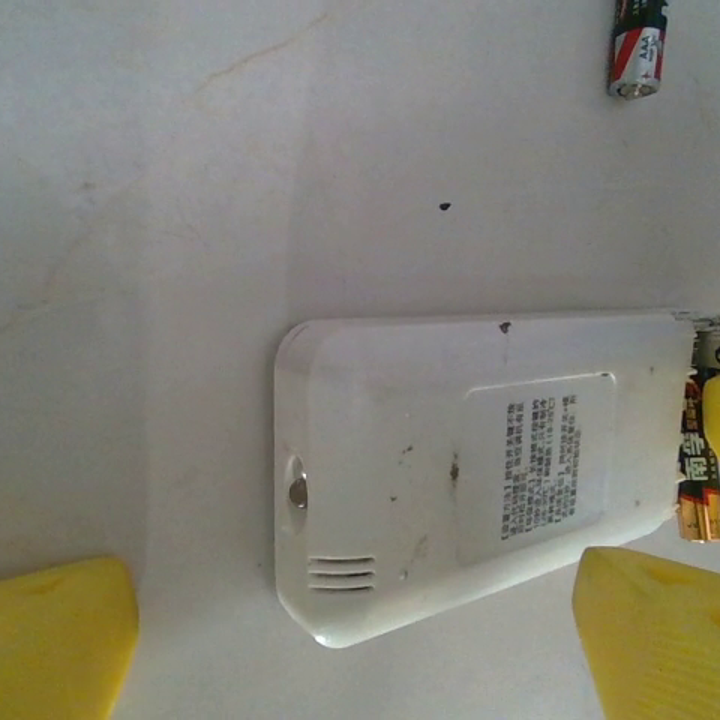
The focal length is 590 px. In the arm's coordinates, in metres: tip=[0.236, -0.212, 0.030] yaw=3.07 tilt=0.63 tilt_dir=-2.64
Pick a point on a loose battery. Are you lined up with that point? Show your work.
Loose battery: at (638, 48)
Going straight down, the gripper lands at: (348, 577)
Error right in the image: about 0.077 m
Error up in the image: about 0.096 m
Image right, in the arm's axes = (cos(yaw), sin(yaw)) = (cos(3.07), sin(3.07)) = (-0.997, 0.072)
Image up, in the arm's axes = (-sin(yaw), cos(yaw)) = (-0.072, -0.997)
Move = error right * image right + error up * image up = 0.077 * (-0.997, 0.072) + 0.096 * (-0.072, -0.997) = (-0.084, -0.090) m
Target = tip + move = (0.236, -0.212) + (-0.084, -0.090) = (0.152, -0.302) m
Distance to move = sqrt((-0.084)^2 + (-0.090)^2) = 0.123 m
Lined up (within 0.02 m)? 0.123 >= 0.02, so no
